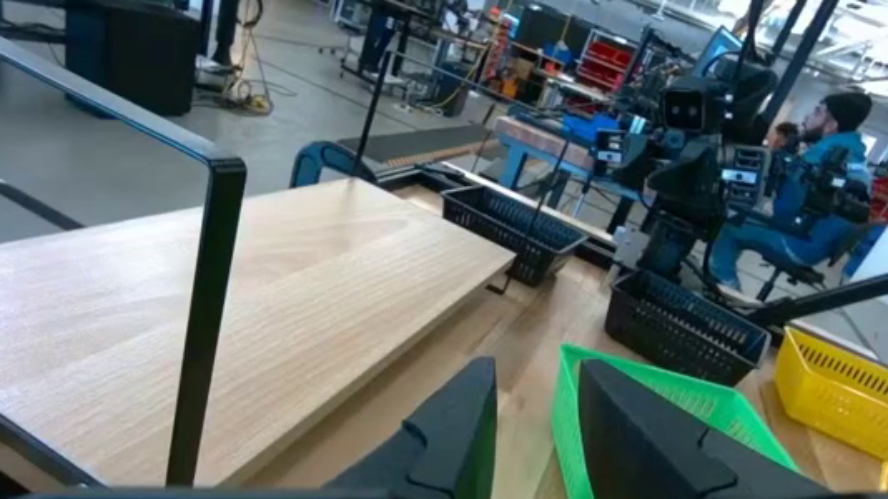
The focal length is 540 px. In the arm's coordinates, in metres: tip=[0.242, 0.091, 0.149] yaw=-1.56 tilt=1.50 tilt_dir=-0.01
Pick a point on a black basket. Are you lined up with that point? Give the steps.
Black basket: pixel (677, 328)
Where the gripper would land, going straight down: below the picture
Error right in the picture: about 0.209 m
Error up in the picture: about 0.363 m
Picture right, in the arm's axes = (cos(yaw), sin(yaw)) = (cos(-1.56), sin(-1.56)) = (0.011, -1.000)
Picture up, in the arm's axes = (-sin(yaw), cos(yaw)) = (1.000, 0.011)
Move = error right * picture right + error up * picture up = 0.209 * (0.011, -1.000) + 0.363 * (1.000, 0.011) = (0.365, -0.205) m
New position = tip + move = (0.242, 0.091) + (0.365, -0.205) = (0.607, -0.114) m
Length of the move = sqrt(0.365^2 + (-0.205)^2) = 0.419 m
Lined up (within 0.02 m)? 0.419 >= 0.02, so no
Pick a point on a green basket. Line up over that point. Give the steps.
Green basket: pixel (714, 403)
Where the gripper would land, going straight down: below the picture
Error right in the picture: about 0.200 m
Error up in the picture: about 0.241 m
Picture right, in the arm's axes = (cos(yaw), sin(yaw)) = (cos(-1.56), sin(-1.56)) = (0.011, -1.000)
Picture up, in the arm's axes = (-sin(yaw), cos(yaw)) = (1.000, 0.011)
Move = error right * picture right + error up * picture up = 0.200 * (0.011, -1.000) + 0.241 * (1.000, 0.011) = (0.243, -0.197) m
New position = tip + move = (0.242, 0.091) + (0.243, -0.197) = (0.485, -0.106) m
Length of the move = sqrt(0.243^2 + (-0.197)^2) = 0.313 m
Lined up already (within 0.02 m)? 0.313 >= 0.02, so no
